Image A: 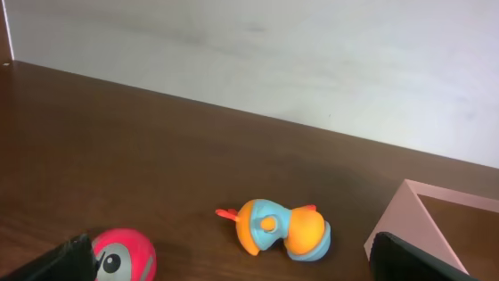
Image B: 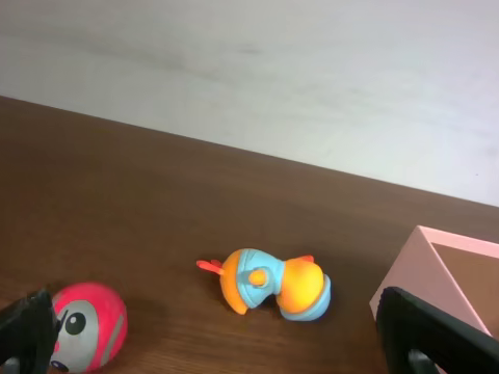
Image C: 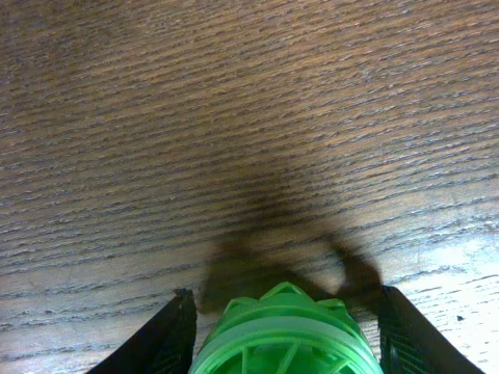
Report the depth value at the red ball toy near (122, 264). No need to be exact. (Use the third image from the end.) 203 mm
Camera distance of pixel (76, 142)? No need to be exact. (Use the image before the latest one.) 512 mm
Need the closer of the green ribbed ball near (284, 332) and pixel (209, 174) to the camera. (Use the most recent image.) the green ribbed ball near (284, 332)
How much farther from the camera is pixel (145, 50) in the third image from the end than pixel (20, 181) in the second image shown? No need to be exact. 191 mm
